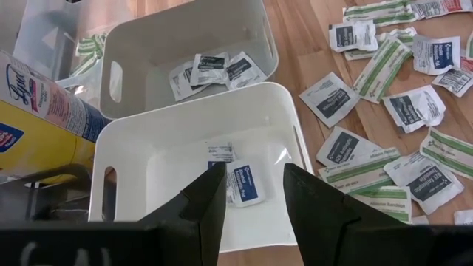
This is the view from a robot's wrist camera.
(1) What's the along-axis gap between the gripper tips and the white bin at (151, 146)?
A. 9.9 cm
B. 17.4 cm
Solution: B
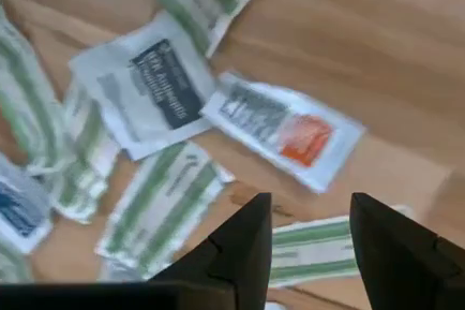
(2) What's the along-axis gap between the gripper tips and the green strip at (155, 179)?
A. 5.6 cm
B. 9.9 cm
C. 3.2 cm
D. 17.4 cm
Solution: A
